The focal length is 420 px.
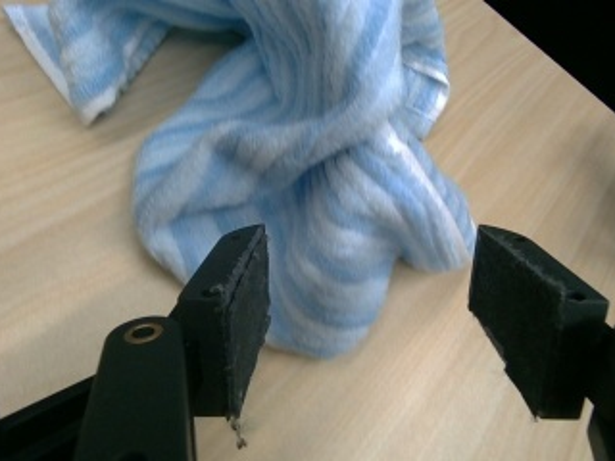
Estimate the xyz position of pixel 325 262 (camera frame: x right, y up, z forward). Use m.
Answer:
(0.006, -0.011, 0.140)

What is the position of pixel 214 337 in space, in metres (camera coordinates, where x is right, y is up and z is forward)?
(-0.016, -0.018, 0.071)

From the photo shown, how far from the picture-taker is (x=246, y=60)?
0.202 meters

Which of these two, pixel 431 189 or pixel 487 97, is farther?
pixel 487 97

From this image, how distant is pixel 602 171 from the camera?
297 millimetres

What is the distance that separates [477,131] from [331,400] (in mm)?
205

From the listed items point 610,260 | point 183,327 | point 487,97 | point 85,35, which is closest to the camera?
point 183,327

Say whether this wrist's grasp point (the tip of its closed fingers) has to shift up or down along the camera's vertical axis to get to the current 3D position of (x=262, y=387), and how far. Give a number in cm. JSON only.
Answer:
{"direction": "down", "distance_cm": 5.2}

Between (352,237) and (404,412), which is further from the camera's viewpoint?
(404,412)

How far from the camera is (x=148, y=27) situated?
0.682 feet

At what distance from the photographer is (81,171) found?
0.179 m

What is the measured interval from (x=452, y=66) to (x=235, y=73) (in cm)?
18.3

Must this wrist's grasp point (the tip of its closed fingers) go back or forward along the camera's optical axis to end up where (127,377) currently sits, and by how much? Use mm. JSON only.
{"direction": "back", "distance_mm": 54}

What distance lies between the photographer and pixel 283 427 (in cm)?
15.2

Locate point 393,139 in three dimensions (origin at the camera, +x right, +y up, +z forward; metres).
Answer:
(0.027, 0.028, 0.128)

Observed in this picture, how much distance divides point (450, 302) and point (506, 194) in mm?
94

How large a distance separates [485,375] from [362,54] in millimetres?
151

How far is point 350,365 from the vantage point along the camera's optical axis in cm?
17.1

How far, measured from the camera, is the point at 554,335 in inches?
2.68

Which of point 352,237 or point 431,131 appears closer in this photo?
point 352,237

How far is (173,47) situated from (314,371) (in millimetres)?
183

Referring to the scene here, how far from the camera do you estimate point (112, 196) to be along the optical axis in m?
0.177

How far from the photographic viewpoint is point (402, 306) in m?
0.191

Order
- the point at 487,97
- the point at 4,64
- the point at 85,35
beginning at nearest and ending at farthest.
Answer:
1. the point at 85,35
2. the point at 4,64
3. the point at 487,97

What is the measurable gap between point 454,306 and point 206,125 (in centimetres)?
14.4

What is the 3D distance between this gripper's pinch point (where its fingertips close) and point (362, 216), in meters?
0.025

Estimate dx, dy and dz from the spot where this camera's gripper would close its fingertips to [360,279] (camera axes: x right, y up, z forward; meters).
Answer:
(0.001, -0.011, 0.035)
